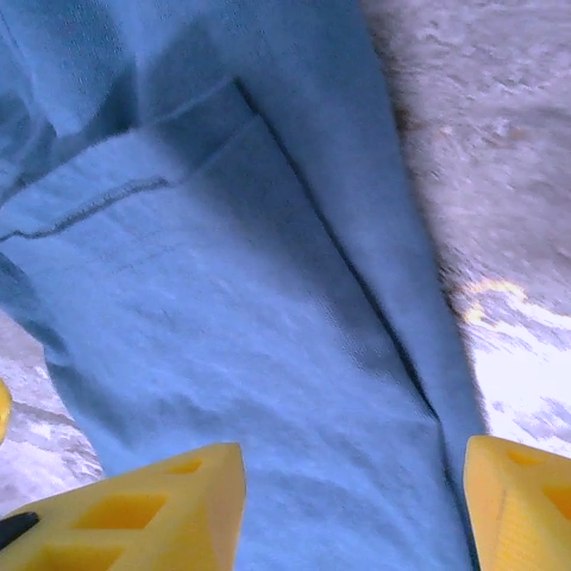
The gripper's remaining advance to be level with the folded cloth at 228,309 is 6 centimeters.
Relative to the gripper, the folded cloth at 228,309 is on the left.
